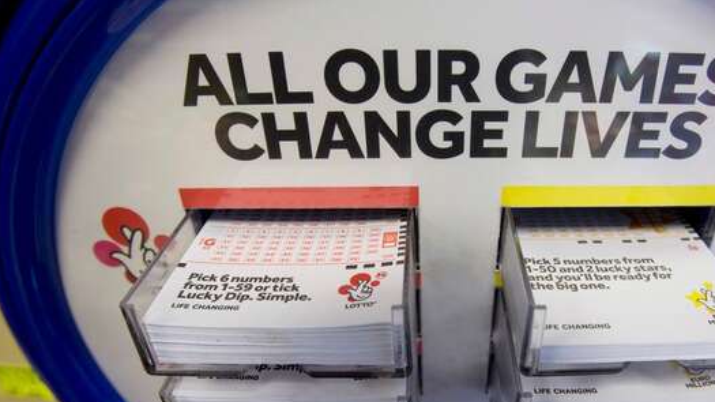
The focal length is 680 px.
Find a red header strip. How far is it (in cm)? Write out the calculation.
Position in the image: (303, 196)
Edges: (183, 199), (417, 196)
Size in pixels = √((417 - 183)² + (199 - 196)²) = 234 px
Real size ≈ 8.8 cm
Distance from the camera = focal length · real size / size in pixels = 680 · 8.8 / 234 = 25.6 cm
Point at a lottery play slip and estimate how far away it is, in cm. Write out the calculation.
Position in the image: (285, 292)
Edges: (143, 314), (405, 275)
Size in pixels = √((405 - 143)² + (314 - 275)²) = 265 px
Real size ≈ 8.8 cm
Distance from the camera = focal length · real size / size in pixels = 680 · 8.8 / 265 = 22.6 cm
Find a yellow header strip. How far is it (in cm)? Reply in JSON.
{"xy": [617, 195], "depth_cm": 25.8}
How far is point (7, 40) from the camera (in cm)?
21.7
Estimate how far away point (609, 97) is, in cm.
23.9
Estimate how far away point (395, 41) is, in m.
0.228
